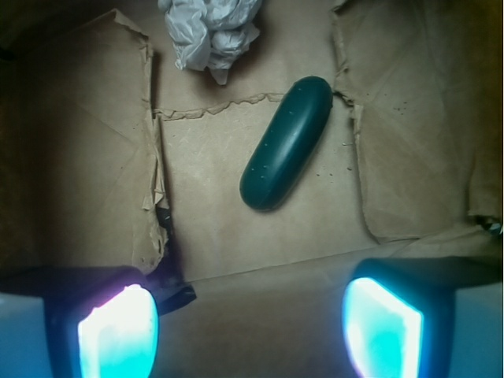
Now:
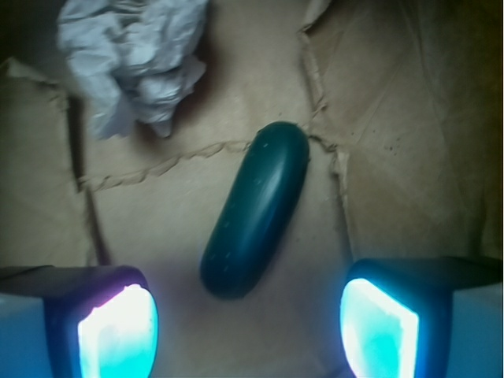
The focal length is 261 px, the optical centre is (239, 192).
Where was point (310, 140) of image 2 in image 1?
[334, 96]
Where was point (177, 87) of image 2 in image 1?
[239, 41]
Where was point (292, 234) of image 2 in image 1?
[313, 168]
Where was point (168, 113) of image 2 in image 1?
[228, 64]
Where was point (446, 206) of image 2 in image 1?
[443, 159]
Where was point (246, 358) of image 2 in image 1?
[266, 267]
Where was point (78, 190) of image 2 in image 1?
[152, 117]
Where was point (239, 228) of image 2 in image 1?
[273, 148]
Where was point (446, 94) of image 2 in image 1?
[445, 70]
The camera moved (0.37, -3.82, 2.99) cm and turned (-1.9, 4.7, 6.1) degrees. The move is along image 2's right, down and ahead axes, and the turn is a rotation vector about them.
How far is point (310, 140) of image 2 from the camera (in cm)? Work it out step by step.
Same point in image 1: (334, 96)
Lens distortion: small
Without the rotation = (334, 96) rotated by (1.9, -4.7, -6.1) degrees = (301, 80)
Parallax in y = 80 − 140 = -60 px
Pixels from centre = 80 − 192 = -112 px
Depth = (focal length × move down − pixels from centre × move ahead) / parallax = (261 × (-3.82) − (-112) × 2.99) / (-60) = (-997.02 − (-334.88)) / (-60) = -662.14 / (-60) = 11.0 cm
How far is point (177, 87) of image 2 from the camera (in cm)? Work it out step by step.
Same point in image 1: (239, 41)
Lens distortion: small
Without the rotation = (239, 41) rotated by (1.9, -4.7, -6.1) degrees = (200, 30)
Parallax in y = 30 − 87 = -57 px
Pixels from centre = 30 − 192 = -162 px
Depth = (focal length × move down − pixels from centre × move ahead) / parallax = (261 × (-3.82) − (-162) × 2.99) / (-57) = (-997.02 − (-484.38)) / (-57) = -512.64 / (-57) = 9.0 cm
